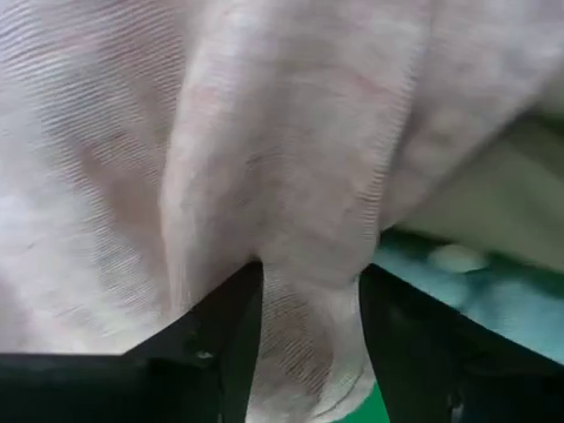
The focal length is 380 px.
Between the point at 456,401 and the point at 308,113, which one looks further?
the point at 308,113

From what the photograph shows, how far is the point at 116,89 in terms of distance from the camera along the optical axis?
97mm

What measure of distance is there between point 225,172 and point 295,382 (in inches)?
2.46

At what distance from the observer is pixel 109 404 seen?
0.116ft

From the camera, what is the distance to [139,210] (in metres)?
0.107

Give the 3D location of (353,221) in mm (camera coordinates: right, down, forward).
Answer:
(18, 3, 99)

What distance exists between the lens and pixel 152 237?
10.9 cm

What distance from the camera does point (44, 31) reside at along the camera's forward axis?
0.302 feet

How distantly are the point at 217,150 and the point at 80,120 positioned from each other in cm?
4.0

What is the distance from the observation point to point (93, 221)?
10.5cm

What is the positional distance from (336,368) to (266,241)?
4.1cm

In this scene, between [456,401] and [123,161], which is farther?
[123,161]

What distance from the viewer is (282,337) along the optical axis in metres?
0.105

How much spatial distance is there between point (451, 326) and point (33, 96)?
0.369 feet

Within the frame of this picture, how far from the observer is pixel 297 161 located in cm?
9.8

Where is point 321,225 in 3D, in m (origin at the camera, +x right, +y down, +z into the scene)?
(0.010, 0.004, 0.100)

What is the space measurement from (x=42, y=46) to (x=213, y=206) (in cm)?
5.9

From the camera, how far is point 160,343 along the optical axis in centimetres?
6.1

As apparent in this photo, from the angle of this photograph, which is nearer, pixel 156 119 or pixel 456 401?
pixel 456 401

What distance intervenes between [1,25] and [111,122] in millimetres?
35

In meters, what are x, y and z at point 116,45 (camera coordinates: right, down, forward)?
(-0.041, -0.042, 0.093)
